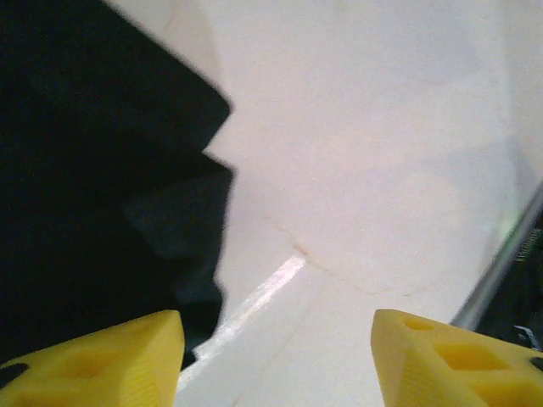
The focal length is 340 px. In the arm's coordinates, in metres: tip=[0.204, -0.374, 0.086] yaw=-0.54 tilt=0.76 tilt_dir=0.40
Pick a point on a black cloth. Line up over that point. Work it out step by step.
Black cloth: pixel (114, 195)
Spot straight below the gripper: (204, 298)
Gap right in the image ≈ -0.041 m
Gap up in the image ≈ 0.043 m
Image right, in the arm's axes = (cos(yaw), sin(yaw)) = (cos(-0.54), sin(-0.54)) = (0.858, -0.514)
Image up, in the arm's axes = (-sin(yaw), cos(yaw)) = (0.514, 0.858)
Move = gap right * image right + gap up * image up = -0.041 * (0.858, -0.514) + 0.043 * (0.514, 0.858) = (-0.013, 0.058) m
New position = tip + move = (0.204, -0.374) + (-0.013, 0.058) = (0.191, -0.316) m
Length of the move = sqrt((-0.013)^2 + 0.058^2) = 0.059 m
Lined up already (within 0.02 m)? 0.059 >= 0.02, so no
